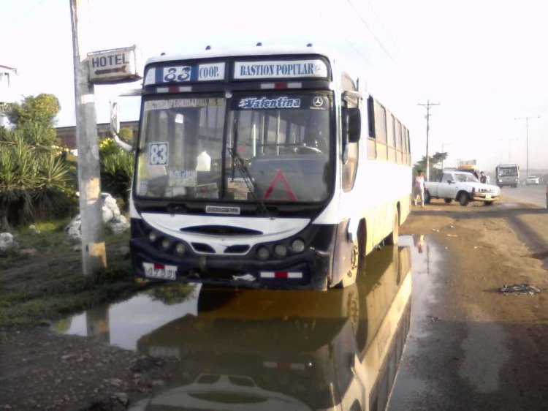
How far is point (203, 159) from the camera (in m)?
7.13
